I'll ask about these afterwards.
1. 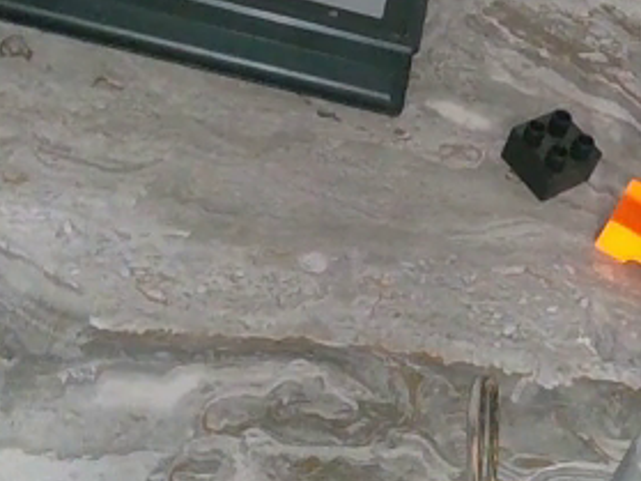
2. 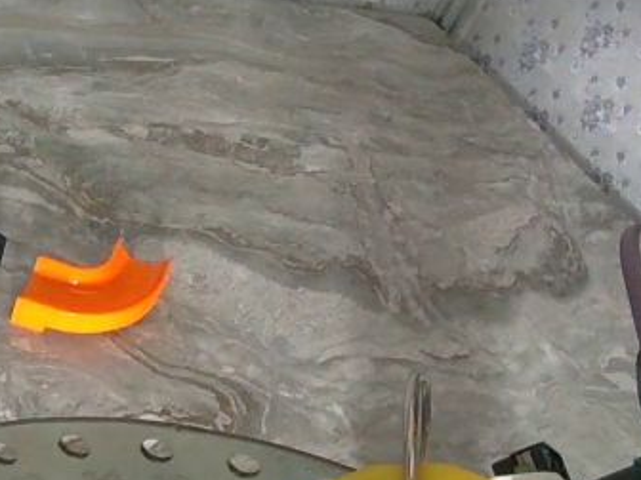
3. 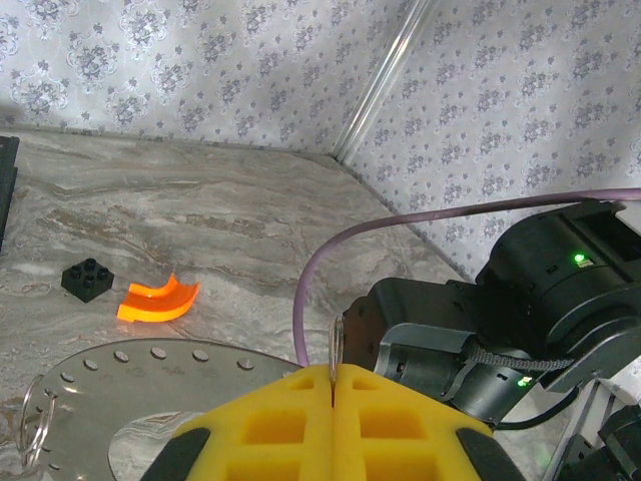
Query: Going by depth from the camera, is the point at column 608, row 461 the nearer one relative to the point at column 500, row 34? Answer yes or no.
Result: Yes
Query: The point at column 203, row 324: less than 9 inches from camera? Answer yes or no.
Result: No
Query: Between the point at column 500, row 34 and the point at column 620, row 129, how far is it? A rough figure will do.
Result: Approximately 11 inches
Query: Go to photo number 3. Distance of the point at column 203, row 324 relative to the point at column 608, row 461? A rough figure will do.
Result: Approximately 18 inches
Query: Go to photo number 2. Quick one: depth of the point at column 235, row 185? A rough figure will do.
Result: Approximately 21 inches
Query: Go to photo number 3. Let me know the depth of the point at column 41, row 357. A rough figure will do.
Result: Approximately 12 inches
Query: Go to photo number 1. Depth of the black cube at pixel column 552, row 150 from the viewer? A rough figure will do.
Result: Approximately 15 inches
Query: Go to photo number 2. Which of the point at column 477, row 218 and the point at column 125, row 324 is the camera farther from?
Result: The point at column 477, row 218
